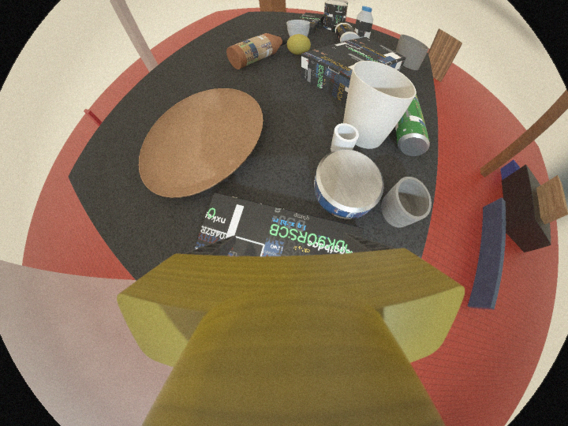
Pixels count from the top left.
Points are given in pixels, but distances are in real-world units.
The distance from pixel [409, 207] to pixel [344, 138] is 134 mm.
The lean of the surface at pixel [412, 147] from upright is 0°.
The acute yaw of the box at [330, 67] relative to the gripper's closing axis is 40°.
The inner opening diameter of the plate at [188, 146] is 221 mm.
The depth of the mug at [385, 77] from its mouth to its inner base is 104 mm.
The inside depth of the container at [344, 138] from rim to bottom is 37 mm.
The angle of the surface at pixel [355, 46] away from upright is 90°.
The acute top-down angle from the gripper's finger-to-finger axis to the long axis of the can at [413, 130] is 75°.
